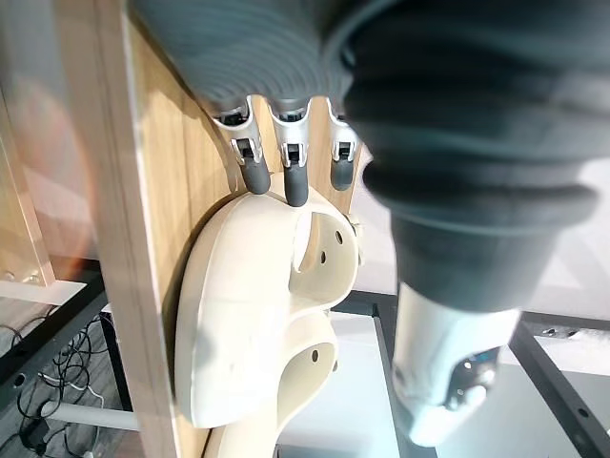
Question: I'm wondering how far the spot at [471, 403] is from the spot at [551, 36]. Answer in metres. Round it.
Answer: approx. 0.08 m

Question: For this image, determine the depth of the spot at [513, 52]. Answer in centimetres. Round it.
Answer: approx. 4 cm

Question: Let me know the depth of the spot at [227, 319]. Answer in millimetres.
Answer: approx. 101 mm

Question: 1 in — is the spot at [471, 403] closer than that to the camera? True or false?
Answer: false

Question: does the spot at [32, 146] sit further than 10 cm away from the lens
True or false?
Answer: true

